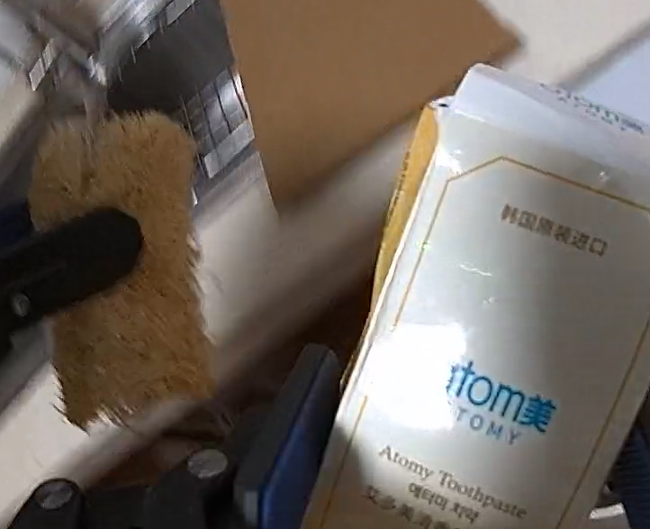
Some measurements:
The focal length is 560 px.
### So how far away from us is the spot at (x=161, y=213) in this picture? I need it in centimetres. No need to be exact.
It's about 14 centimeters away.

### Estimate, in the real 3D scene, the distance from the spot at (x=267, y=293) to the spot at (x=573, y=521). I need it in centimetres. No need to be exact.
Close to 25 centimeters.

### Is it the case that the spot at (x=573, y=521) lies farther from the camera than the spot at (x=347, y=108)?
no

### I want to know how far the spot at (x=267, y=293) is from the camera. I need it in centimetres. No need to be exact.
Depth: 32 centimeters.

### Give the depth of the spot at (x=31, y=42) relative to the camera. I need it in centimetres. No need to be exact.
I'd estimate 56 centimeters.

